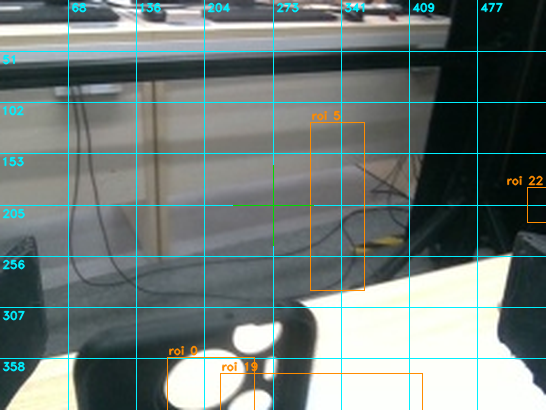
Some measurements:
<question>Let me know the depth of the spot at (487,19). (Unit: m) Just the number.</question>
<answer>1.29</answer>
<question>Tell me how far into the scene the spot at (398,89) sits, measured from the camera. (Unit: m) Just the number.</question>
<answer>1.82</answer>
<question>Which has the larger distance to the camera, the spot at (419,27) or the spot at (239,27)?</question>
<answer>spot at (419,27)</answer>
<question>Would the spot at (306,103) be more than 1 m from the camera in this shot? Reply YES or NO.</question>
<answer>YES</answer>
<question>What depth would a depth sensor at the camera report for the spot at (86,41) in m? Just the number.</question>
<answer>1.19</answer>
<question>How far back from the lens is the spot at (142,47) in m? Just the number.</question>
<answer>1.21</answer>
